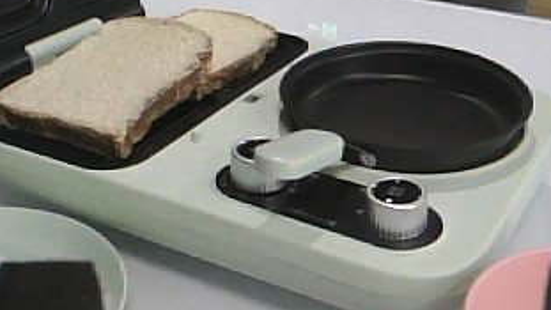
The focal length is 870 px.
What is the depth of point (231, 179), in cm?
48.8
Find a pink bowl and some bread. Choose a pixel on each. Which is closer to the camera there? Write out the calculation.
Pink bowl: at (507, 294), depth ≈ 42.9 cm
Bread: at (98, 100), depth ≈ 54.5 cm
Depths: 42.9 < 54.5
Closer: pink bowl
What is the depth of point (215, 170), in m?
0.505
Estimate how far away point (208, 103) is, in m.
0.587
